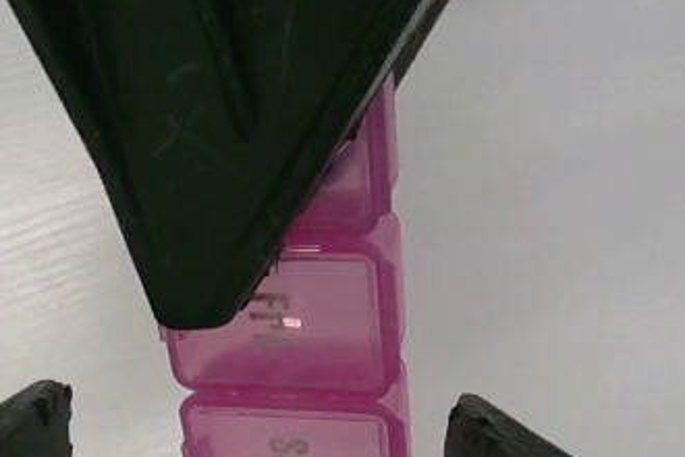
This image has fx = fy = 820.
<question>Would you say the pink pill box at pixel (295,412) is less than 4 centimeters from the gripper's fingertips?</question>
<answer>yes</answer>
